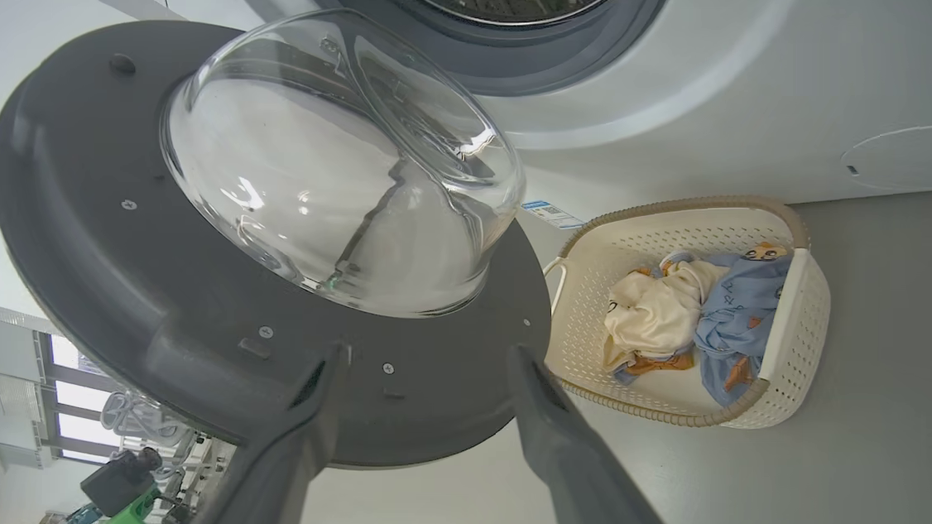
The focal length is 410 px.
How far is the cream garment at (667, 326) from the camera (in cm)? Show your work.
Real span ≈ 8.3 cm
Edge pixels: (657, 278), (673, 354)
Span in pixels = √((673 - 657)² + (354 - 278)²) = 78 px
Distance from the camera = focal length · real span / span in pixels = 410 · 8.3 / 78 = 43.6 cm
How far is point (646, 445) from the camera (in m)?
0.484
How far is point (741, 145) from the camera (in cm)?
35.5
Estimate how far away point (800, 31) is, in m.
0.234
